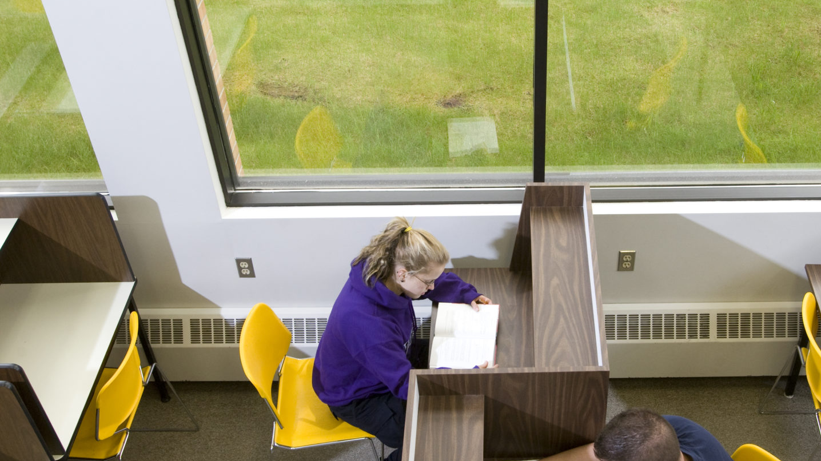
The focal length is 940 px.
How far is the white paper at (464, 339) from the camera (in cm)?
342.4
